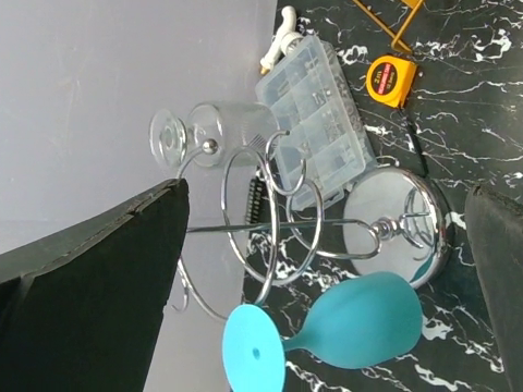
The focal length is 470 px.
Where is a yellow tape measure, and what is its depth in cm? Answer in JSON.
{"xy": [390, 75], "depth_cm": 56.0}
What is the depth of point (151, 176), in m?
0.640
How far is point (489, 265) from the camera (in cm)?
12.7
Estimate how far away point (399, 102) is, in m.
0.556
